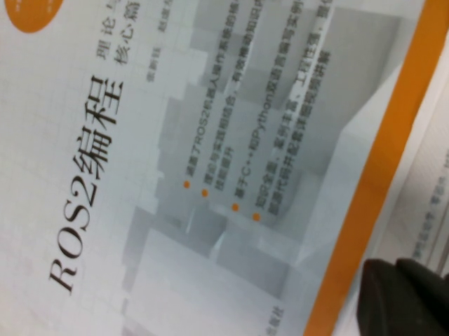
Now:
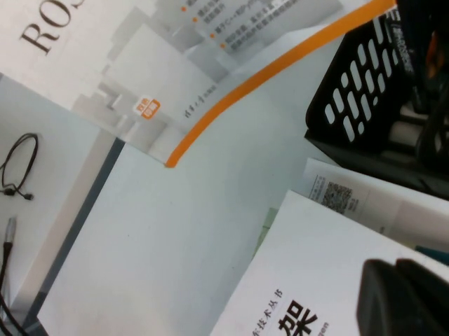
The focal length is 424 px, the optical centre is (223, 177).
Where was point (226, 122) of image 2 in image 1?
out of view
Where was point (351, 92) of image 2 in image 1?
out of view
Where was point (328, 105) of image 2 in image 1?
out of view
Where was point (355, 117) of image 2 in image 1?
out of view
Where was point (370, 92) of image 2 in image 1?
out of view
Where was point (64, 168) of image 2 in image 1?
out of view
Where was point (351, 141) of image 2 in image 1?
out of view
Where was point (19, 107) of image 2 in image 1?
out of view
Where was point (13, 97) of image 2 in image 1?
out of view
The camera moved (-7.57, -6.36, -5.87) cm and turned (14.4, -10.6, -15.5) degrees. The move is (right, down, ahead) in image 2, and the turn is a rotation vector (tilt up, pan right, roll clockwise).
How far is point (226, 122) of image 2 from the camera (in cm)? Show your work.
In image 1: out of view, so can't triangulate
Depth by eye ~ 51.3 cm
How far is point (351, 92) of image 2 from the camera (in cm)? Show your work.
In image 1: out of view, so can't triangulate
Depth by eye ~ 34.5 cm
